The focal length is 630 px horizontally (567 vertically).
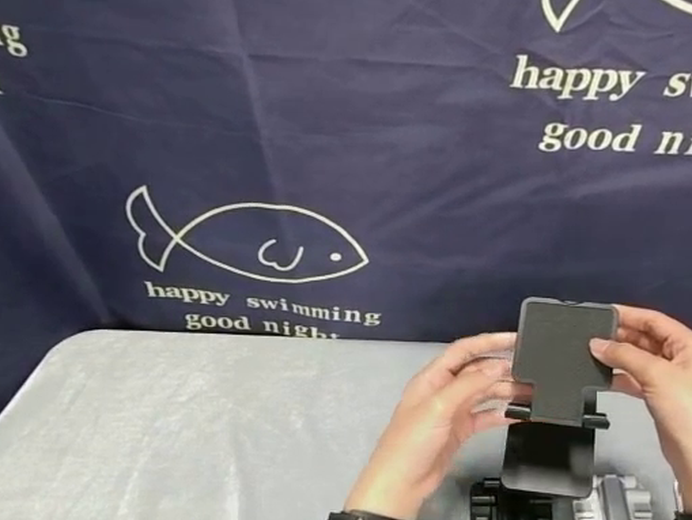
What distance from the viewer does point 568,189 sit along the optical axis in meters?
0.520

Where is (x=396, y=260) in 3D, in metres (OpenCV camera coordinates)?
(0.049, 0.001, 0.614)

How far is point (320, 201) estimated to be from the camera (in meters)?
0.586

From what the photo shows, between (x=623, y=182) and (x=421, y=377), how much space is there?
0.818 ft

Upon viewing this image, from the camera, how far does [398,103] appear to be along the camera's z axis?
0.506 m

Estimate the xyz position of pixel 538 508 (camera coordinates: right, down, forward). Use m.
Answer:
(0.159, 0.231, 0.490)

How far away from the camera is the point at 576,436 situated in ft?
1.531

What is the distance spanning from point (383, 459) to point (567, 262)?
0.957ft

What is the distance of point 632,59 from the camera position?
0.448 meters

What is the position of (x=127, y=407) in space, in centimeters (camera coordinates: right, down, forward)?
(-21.5, 16.5, 66.5)

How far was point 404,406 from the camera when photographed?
16.11 inches

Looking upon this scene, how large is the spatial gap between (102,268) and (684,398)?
622mm

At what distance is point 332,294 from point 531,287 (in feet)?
0.668

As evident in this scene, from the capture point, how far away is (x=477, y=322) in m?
0.645

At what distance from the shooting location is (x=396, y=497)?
0.389 metres

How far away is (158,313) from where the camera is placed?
0.775 metres
